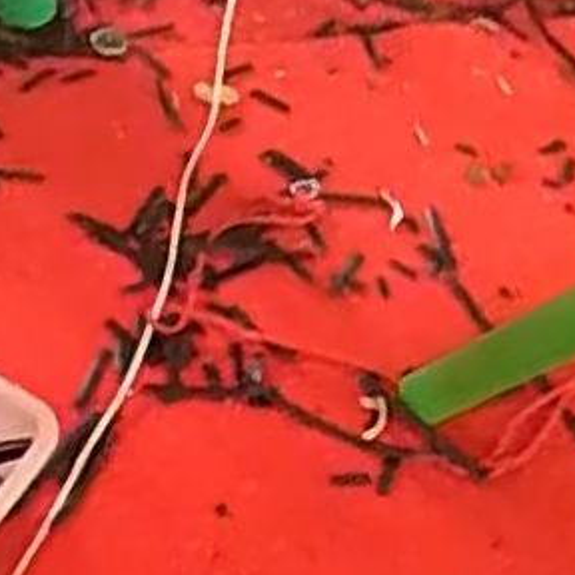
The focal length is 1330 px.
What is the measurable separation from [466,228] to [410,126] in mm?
127

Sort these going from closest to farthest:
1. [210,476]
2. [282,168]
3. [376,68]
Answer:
[210,476], [282,168], [376,68]

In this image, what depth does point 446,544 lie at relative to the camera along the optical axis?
0.929m

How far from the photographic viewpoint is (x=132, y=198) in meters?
1.061

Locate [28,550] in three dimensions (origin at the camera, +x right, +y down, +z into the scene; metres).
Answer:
(-0.167, 0.169, 0.848)

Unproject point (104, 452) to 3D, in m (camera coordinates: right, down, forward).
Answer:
(-0.126, 0.113, 0.908)

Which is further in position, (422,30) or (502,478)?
(422,30)

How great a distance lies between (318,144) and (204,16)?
0.199m

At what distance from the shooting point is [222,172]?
3.572 feet

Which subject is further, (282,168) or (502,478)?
(282,168)

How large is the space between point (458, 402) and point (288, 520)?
145 millimetres

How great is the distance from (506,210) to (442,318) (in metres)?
0.136

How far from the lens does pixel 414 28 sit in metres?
1.292

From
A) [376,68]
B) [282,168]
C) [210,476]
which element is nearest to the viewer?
[210,476]

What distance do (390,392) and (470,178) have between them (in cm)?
26.5

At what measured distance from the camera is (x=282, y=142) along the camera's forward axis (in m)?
1.144

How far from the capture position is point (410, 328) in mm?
1067

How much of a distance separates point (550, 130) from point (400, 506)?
448 mm

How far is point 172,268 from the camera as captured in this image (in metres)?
1.006

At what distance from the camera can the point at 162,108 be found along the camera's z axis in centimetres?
112.4

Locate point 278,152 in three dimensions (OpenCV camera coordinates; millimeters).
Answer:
(-8, -114, 1128)

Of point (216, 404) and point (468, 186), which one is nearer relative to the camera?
point (216, 404)

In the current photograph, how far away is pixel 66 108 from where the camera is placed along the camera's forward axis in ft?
3.627
